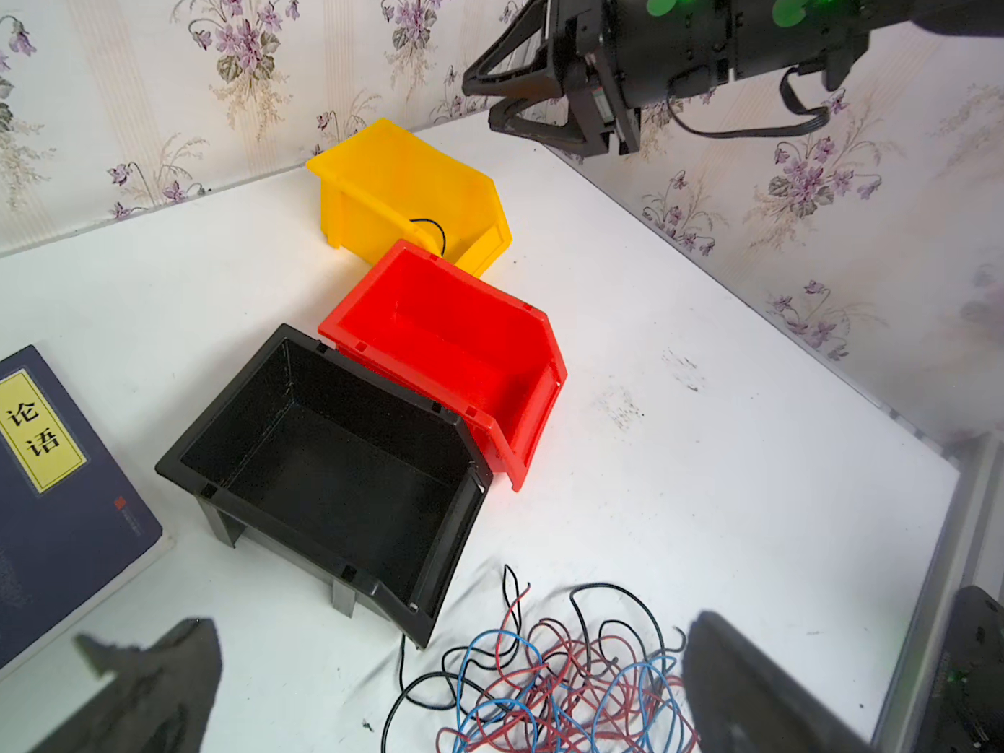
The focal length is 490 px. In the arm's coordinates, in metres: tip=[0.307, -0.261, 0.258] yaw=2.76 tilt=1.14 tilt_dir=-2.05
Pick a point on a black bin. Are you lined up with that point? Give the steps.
Black bin: at (363, 379)
Going straight down, the gripper lands at: (367, 725)
Error right in the picture ≈ -0.025 m
Error up in the picture ≈ 0.175 m
Picture right, in the arm's axes = (cos(yaw), sin(yaw)) = (cos(2.76), sin(2.76)) = (-0.928, 0.372)
Picture up, in the arm's axes = (-sin(yaw), cos(yaw)) = (-0.372, -0.928)
Move = error right × picture right + error up × picture up = -0.025 × (-0.928, 0.372) + 0.175 × (-0.372, -0.928) = (-0.042, -0.172) m
New position = tip + move = (0.307, -0.261) + (-0.042, -0.172) = (0.265, -0.433) m
Length of the move = √((-0.042)² + (-0.172)²) = 0.177 m
Lined up (within 0.02 m)? 0.177 ≥ 0.02, so no
